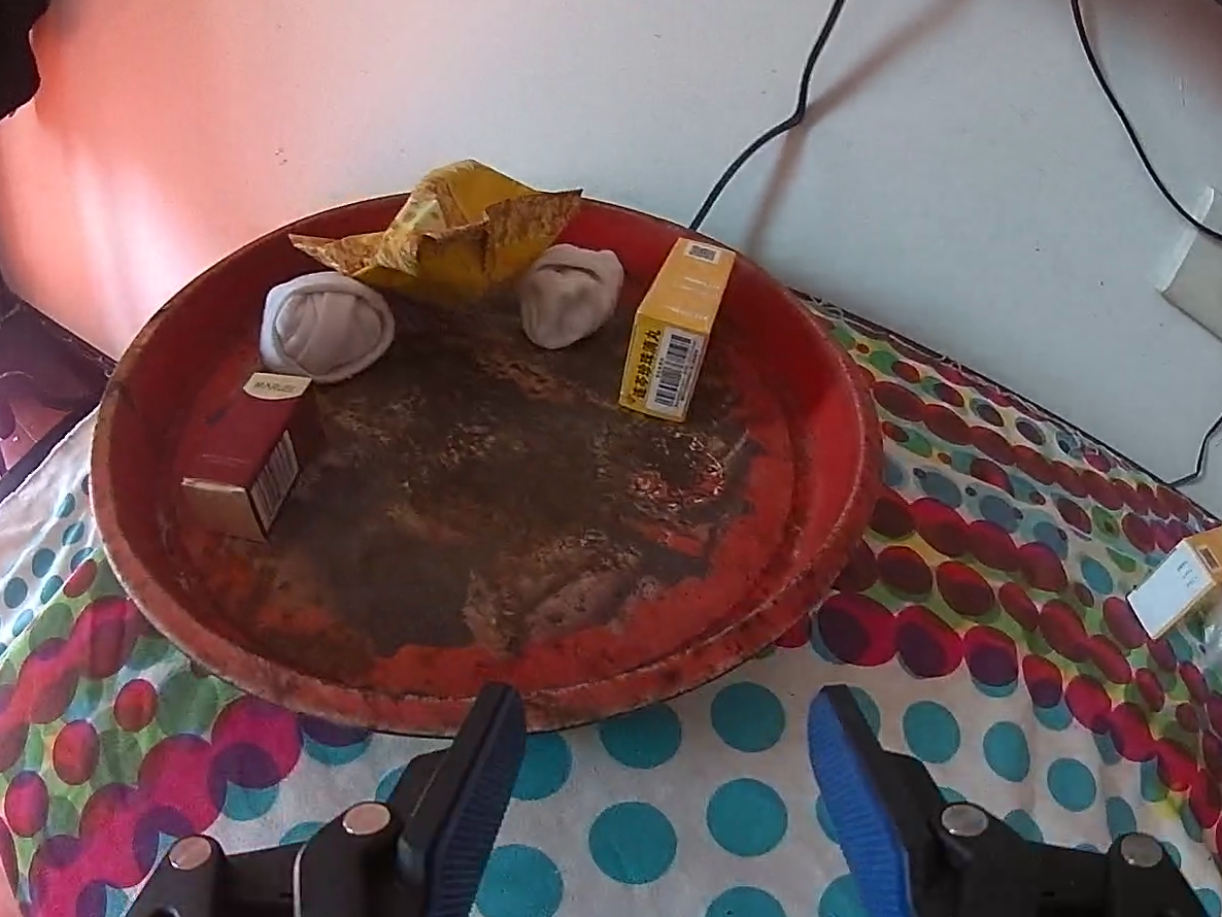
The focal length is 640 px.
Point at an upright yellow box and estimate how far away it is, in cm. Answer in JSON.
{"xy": [681, 330], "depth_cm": 24.3}
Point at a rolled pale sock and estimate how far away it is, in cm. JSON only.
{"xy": [326, 325], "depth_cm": 22.4}
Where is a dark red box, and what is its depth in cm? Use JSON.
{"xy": [248, 459], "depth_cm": 18.1}
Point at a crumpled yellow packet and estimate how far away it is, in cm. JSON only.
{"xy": [460, 232], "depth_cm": 21.6}
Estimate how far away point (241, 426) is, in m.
0.189
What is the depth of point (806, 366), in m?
0.292
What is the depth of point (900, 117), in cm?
30.0
